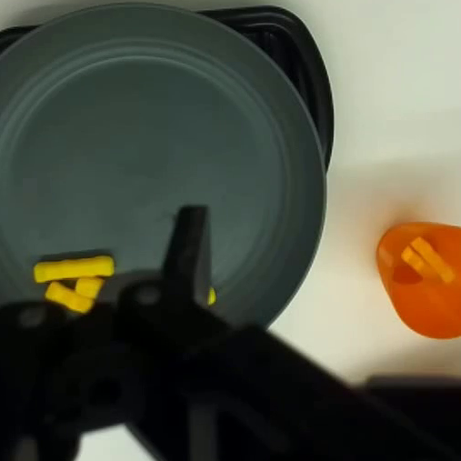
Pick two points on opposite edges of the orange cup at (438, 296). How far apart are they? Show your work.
True span ≈ 7.8 cm
Endpoints: (438, 224), (438, 338)
Apparent span = 338 - 224 = 114 px
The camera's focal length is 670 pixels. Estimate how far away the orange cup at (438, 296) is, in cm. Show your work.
Distance = focal length * true span / apparent span = 670 * 7.8 / 114 = 45.8 cm
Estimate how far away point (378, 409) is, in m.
0.080
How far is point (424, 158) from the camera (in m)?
0.519
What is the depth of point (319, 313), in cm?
52.2
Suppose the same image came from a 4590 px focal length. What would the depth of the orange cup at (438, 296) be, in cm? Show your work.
Distance = focal length * true span / apparent span = 4590 * 7.8 / 114 = 314.1 cm
